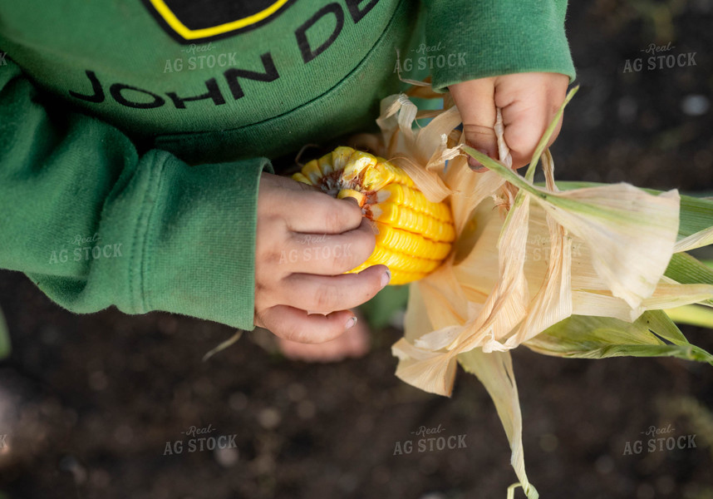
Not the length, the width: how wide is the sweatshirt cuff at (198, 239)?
6.3 centimetres
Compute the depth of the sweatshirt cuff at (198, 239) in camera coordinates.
29.4 centimetres
